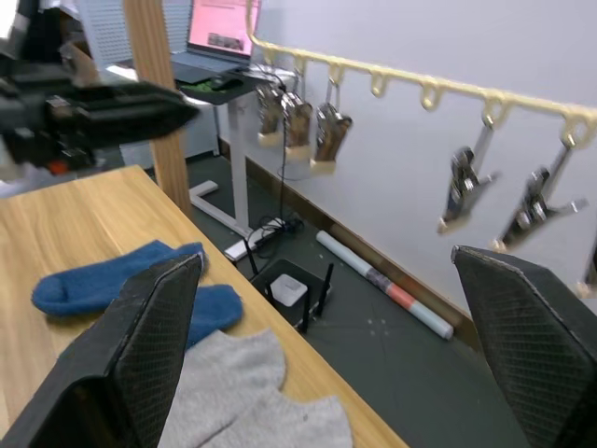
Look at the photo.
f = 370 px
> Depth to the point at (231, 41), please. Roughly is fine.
47 in, roughly.
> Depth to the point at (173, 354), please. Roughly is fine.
3 in, roughly.
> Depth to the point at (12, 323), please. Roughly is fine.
14 in, roughly.
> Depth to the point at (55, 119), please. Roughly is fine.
8 in, roughly.
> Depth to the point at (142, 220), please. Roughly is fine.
20 in, roughly.
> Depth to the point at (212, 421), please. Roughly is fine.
12 in, roughly.
